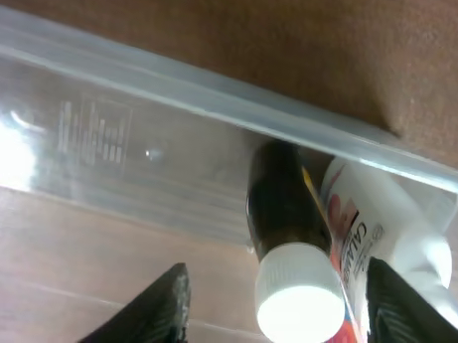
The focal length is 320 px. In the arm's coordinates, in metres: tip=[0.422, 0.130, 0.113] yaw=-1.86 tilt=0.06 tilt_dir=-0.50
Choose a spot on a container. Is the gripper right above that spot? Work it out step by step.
Container: pixel (83, 212)
Spot straight below the gripper: (264, 194)
Error right in the image ≈ -0.127 m
Error up in the image ≈ -0.048 m
Image right, in the arm's axes = (cos(yaw), sin(yaw)) = (cos(-1.86), sin(-1.86)) = (-0.285, -0.958)
Image up, in the arm's axes = (-sin(yaw), cos(yaw)) = (0.958, -0.285)
Move = error right · image right + error up · image up = -0.127 · (-0.285, -0.958) + (-0.048) · (0.958, -0.285) = (-0.010, 0.135) m
Goal = tip + move = (0.422, 0.130) + (-0.010, 0.135) = (0.412, 0.265) m
Distance to move = √((-0.010)² + 0.135²) = 0.135 m
Lined up (within 0.02 m)? 0.135 ≥ 0.02, so no
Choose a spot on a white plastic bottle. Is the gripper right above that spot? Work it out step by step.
White plastic bottle: pixel (381, 229)
Spot straight below the gripper: (264, 194)
Error right in the image ≈ 0.047 m
Error up in the image ≈ -0.004 m
Image right, in the arm's axes = (cos(yaw), sin(yaw)) = (cos(-1.86), sin(-1.86)) = (-0.285, -0.958)
Image up, in the arm's axes = (-sin(yaw), cos(yaw)) = (0.958, -0.285)
Move = error right · image right + error up · image up = 0.047 · (-0.285, -0.958) + (-0.004) · (0.958, -0.285) = (-0.017, -0.044) m
Goal = tip + move = (0.422, 0.130) + (-0.017, -0.044) = (0.405, 0.086) m
Distance to move = √((-0.017)² + (-0.044)²) = 0.047 m
Lined up (within 0.02 m)? 0.047 ≥ 0.02, so no
